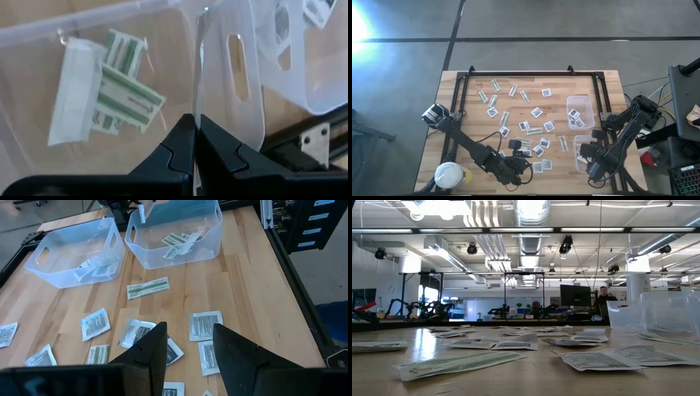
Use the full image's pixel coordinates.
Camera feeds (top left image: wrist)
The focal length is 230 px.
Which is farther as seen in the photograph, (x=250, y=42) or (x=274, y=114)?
(x=274, y=114)

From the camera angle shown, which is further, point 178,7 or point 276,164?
point 178,7

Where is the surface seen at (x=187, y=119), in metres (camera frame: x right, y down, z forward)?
(0.006, 0.009, 0.098)

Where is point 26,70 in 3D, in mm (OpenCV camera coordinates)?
(-117, -22, 184)

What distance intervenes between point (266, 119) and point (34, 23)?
0.865 ft

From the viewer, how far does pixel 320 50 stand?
29.1 centimetres

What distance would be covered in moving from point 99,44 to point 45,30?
0.136 feet

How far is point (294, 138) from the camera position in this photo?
276 mm

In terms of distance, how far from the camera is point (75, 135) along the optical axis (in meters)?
0.20

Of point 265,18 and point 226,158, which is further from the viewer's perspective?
point 265,18

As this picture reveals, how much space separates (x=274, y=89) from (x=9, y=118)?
236 millimetres

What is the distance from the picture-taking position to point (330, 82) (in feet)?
1.02

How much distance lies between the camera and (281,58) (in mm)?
224

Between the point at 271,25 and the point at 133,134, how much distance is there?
0.595ft

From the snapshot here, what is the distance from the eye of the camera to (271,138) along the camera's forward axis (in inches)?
11.52

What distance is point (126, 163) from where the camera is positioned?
236 mm

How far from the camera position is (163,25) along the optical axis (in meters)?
0.21

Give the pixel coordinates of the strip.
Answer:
[197,112]
